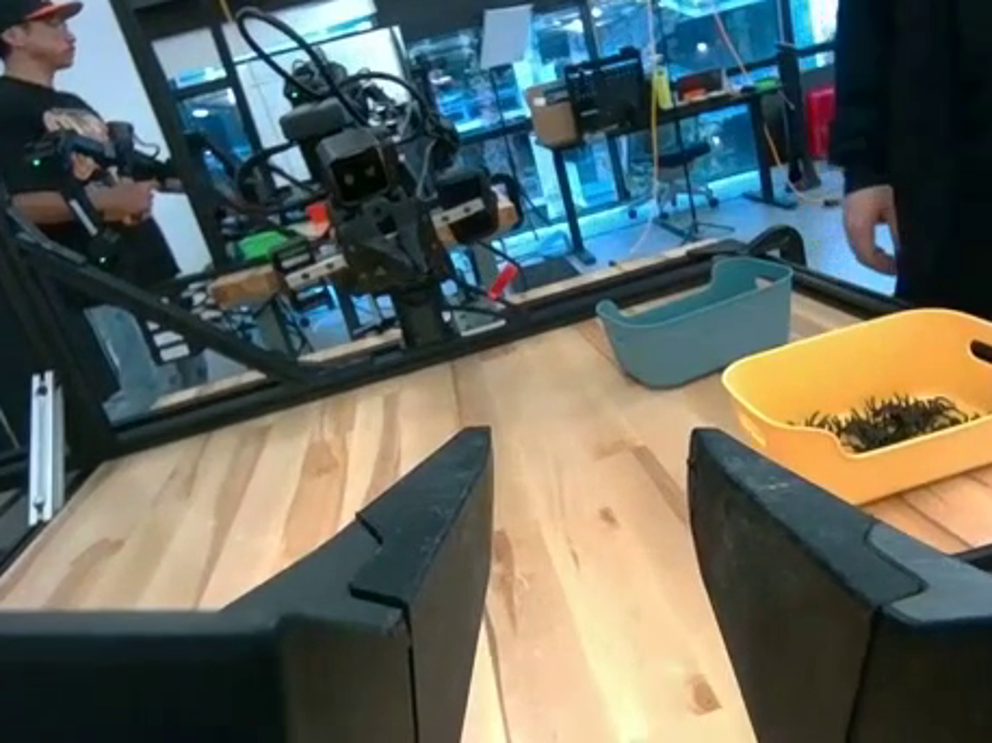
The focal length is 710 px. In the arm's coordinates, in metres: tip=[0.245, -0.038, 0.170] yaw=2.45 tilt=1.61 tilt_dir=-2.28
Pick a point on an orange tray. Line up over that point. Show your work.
Orange tray: pixel (891, 421)
Where the gripper would land: below the image
Error right in the image ≈ 0.171 m
Error up in the image ≈ 0.294 m
Image right, in the arm's axes = (cos(yaw), sin(yaw)) = (cos(2.45), sin(2.45)) = (-0.770, 0.638)
Image up, in the arm's axes = (-sin(yaw), cos(yaw)) = (-0.638, -0.770)
Move = error right × image right + error up × image up = 0.171 × (-0.770, 0.638) + 0.294 × (-0.638, -0.770) = (-0.319, -0.117) m
New position = tip + move = (0.245, -0.038) + (-0.319, -0.117) = (-0.074, -0.155) m
Distance to move = √((-0.319)² + (-0.117)²) = 0.340 m
Lined up before the move (within 0.02 m)? 0.340 ≥ 0.02, so no
